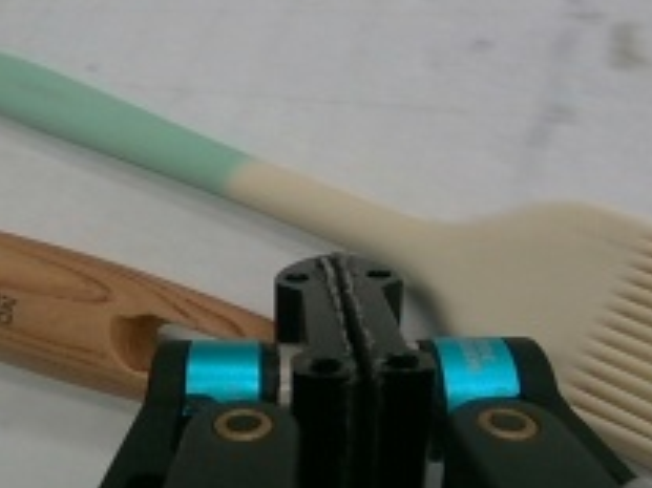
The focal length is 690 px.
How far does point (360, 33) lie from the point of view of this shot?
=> Looks like 148 mm.
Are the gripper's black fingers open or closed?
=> The gripper's fingers are closed together.
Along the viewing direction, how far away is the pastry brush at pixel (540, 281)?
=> Approximately 103 mm.
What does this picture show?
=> A black robotic gripper with bright blue parts is in front of a mint green and cream utensil with a ridged end and a brown wooden handle, all over a whitish, marked surface.
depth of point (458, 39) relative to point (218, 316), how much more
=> Roughly 37 mm farther from the camera.
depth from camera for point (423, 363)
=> That's 74 mm.
